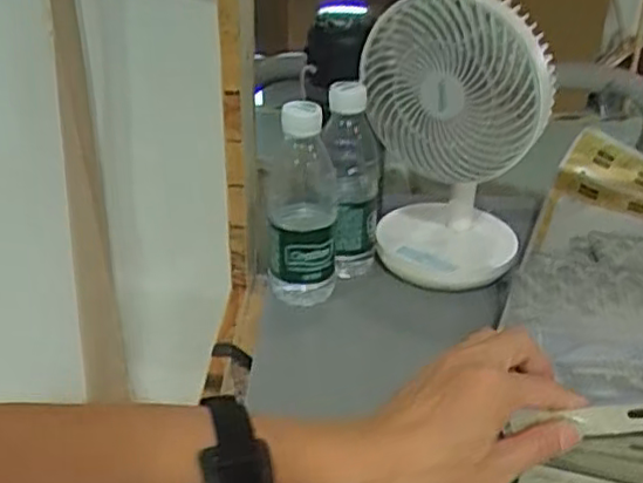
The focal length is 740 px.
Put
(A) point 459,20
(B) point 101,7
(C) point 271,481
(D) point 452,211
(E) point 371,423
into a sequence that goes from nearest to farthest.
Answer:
(C) point 271,481, (E) point 371,423, (A) point 459,20, (B) point 101,7, (D) point 452,211

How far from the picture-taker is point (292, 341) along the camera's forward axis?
66.1 centimetres

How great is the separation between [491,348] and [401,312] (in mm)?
228

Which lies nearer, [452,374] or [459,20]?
[452,374]

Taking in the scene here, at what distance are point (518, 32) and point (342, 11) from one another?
18.7 centimetres

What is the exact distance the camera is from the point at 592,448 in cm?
45.9

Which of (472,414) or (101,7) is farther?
(101,7)

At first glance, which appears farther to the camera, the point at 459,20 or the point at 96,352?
the point at 96,352

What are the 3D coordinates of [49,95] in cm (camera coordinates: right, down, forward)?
(-24.4, -13.1, 67.6)

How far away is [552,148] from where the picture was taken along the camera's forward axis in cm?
89.2

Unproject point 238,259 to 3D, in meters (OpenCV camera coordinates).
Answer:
(-0.073, 0.016, 0.656)

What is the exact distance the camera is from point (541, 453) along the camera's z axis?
43.4 centimetres

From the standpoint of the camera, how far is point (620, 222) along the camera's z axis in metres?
0.75

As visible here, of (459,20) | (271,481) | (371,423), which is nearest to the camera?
(271,481)

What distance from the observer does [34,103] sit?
69.7 cm

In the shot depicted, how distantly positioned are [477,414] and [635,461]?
123 millimetres

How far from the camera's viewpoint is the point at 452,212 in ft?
2.42

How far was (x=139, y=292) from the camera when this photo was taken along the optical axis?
29.66 inches

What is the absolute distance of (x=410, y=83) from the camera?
63.7cm

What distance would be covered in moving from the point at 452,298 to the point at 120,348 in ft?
1.10

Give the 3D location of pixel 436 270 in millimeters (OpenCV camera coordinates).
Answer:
(103, 26, 664)

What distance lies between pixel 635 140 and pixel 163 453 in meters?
0.66

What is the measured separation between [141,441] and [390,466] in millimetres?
133
